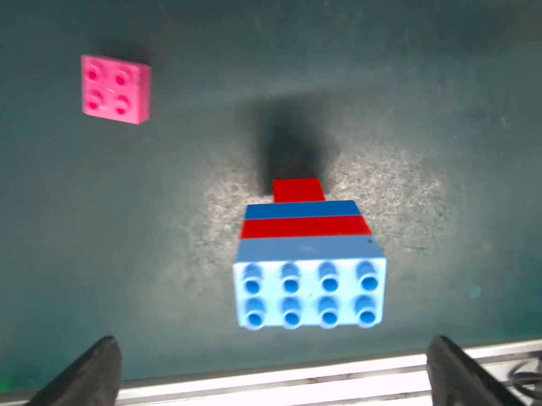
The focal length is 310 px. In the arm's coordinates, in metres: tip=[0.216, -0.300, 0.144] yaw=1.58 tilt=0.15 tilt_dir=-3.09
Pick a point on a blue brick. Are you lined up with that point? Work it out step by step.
Blue brick: pixel (302, 281)
Going straight down, the gripper lands at: (273, 284)
Error right in the image ≈ 0.012 m
Error up in the image ≈ 0.003 m
Image right, in the arm's axes = (cos(yaw), sin(yaw)) = (cos(1.58), sin(1.58)) = (-0.009, 1.000)
Image up, in the arm's axes = (-sin(yaw), cos(yaw)) = (-1.000, -0.009)
Move = error right · image right + error up · image up = 0.012 · (-0.009, 1.000) + 0.003 · (-1.000, -0.009) = (-0.003, 0.012) m
Goal = tip + move = (0.216, -0.300) + (-0.003, 0.012) = (0.213, -0.288) m
Distance to move = √((-0.003)² + 0.012²) = 0.012 m
Lined up (within 0.02 m)? 0.012 < 0.02, so yes
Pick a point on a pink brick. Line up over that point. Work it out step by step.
Pink brick: pixel (114, 80)
Going straight down, the gripper lands at: (273, 284)
Error right in the image ≈ -0.093 m
Error up in the image ≈ 0.077 m
Image right, in the arm's axes = (cos(yaw), sin(yaw)) = (cos(1.58), sin(1.58)) = (-0.009, 1.000)
Image up, in the arm's axes = (-sin(yaw), cos(yaw)) = (-1.000, -0.009)
Move = error right · image right + error up · image up = -0.093 · (-0.009, 1.000) + 0.077 · (-1.000, -0.009) = (-0.076, -0.094) m
Goal = tip + move = (0.216, -0.300) + (-0.076, -0.094) = (0.140, -0.394) m
Distance to move = √((-0.076)² + (-0.094)²) = 0.121 m
Lined up to begin with (within 0.02 m)? 0.121 ≥ 0.02, so no
